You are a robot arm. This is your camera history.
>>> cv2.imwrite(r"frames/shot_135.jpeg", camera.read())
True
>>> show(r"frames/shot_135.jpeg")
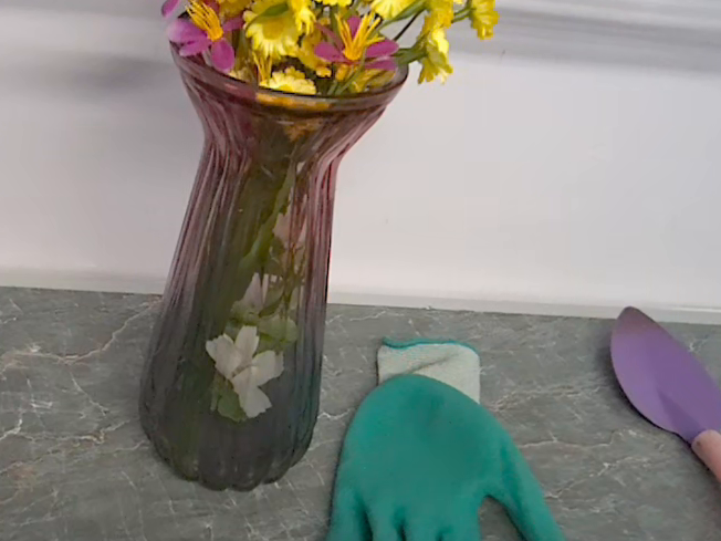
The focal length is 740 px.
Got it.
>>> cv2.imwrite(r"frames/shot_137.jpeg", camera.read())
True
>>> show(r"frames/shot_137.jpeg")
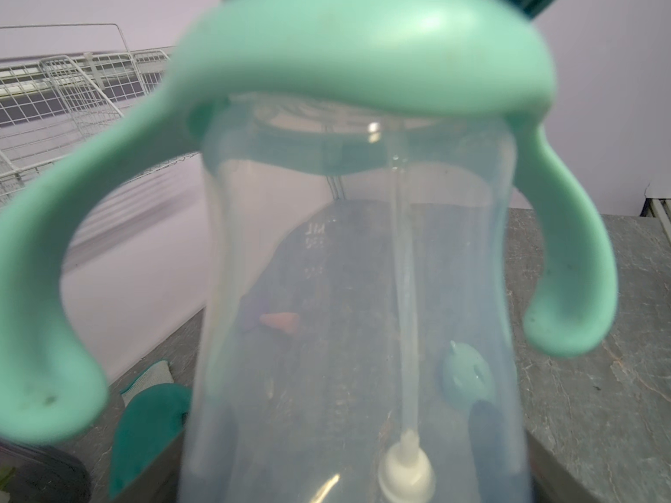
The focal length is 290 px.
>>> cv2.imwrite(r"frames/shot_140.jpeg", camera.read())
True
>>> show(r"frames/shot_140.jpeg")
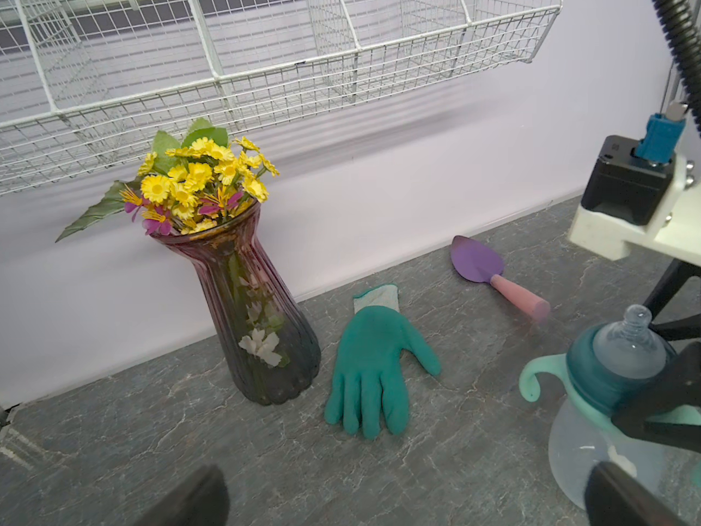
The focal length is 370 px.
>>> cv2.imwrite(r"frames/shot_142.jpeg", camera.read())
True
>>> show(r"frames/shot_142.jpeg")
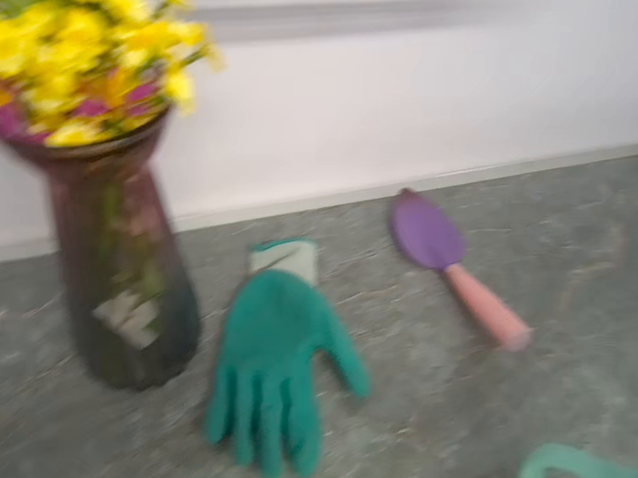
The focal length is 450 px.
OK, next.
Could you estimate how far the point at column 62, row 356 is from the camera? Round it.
about 0.35m
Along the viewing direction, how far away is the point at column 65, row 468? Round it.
about 0.29m
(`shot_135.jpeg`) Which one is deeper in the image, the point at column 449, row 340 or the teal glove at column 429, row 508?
the point at column 449, row 340
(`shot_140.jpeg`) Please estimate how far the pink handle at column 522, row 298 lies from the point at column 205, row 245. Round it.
about 0.36m
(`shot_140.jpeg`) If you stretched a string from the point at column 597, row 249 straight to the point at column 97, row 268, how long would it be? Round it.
about 0.55m
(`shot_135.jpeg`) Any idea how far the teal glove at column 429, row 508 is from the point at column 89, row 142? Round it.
about 0.30m
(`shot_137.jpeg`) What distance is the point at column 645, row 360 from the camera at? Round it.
about 0.31m
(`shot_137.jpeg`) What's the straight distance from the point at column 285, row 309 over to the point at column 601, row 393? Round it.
about 0.38m
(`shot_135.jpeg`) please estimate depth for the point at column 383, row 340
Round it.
about 0.51m
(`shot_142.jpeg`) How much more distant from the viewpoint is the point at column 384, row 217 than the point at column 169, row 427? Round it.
about 0.20m
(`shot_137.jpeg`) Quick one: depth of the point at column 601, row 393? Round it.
about 0.30m
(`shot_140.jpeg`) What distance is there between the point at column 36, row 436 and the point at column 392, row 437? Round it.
about 0.42m
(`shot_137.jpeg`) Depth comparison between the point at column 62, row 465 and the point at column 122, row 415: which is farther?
the point at column 122, row 415
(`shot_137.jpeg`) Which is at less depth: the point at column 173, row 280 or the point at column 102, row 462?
the point at column 102, row 462
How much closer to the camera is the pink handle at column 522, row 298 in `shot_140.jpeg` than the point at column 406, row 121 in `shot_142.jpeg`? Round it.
0.10m
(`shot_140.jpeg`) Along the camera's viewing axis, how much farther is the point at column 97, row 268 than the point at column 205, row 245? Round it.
about 0.17m
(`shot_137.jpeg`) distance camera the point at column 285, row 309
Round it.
about 0.10m
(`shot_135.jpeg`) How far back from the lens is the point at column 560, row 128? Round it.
about 0.57m
